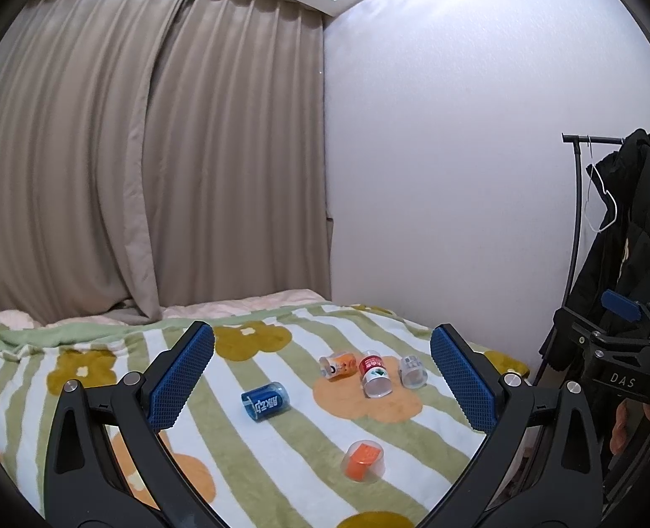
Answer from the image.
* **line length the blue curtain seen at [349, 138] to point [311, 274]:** Not visible
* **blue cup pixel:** [265, 401]
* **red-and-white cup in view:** Yes
